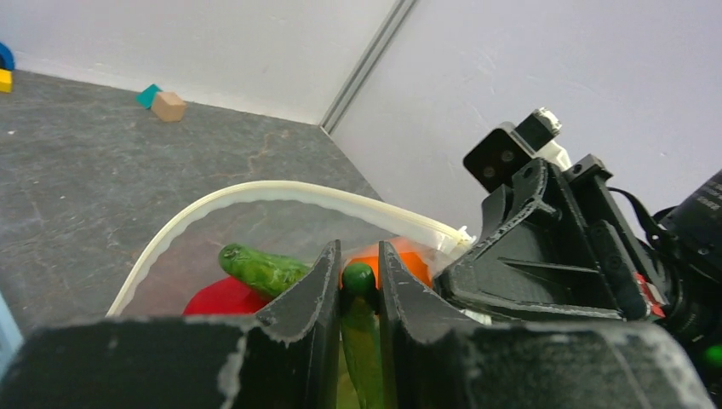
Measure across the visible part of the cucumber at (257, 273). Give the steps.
Actual size ≈ 1.6 cm
Endpoints: (251, 287), (268, 253)
Size in pixels = √((268 − 251)² + (287 − 253)²) = 38 px
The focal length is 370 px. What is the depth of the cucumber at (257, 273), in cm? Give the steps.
Depth = focal length × actual size ÷ size in pixels = 370 × 1.6 ÷ 38 = 15.6 cm
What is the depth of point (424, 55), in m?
0.736
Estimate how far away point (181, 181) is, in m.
0.462
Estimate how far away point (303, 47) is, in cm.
69.6
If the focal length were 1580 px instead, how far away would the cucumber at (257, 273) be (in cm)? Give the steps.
Depth = focal length × actual size ÷ size in pixels = 1580 × 1.6 ÷ 38 = 66.5 cm
